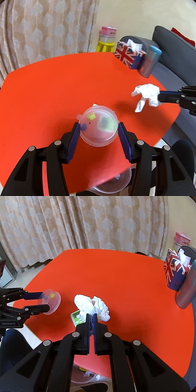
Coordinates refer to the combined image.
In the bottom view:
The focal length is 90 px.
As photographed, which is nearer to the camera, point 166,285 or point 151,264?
point 166,285

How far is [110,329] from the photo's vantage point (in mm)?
219

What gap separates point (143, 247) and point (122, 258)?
2.947 ft

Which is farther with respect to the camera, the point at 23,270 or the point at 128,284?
the point at 23,270

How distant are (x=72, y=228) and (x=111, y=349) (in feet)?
4.088

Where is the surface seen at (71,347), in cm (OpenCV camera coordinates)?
(-1.9, 4.1, 6.0)

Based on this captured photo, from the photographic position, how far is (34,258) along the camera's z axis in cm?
124.8

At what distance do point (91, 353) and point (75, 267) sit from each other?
0.354 m

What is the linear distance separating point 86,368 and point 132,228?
1.246 m

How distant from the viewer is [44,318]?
10.06 inches

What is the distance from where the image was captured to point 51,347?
59 mm

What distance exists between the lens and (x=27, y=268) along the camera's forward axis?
1500 millimetres

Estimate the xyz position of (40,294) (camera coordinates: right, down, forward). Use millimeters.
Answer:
(-138, 1, 192)

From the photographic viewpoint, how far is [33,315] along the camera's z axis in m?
0.263

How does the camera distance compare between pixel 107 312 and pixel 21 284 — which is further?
pixel 21 284

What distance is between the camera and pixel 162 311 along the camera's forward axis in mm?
227

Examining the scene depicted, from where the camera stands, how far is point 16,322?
95 millimetres
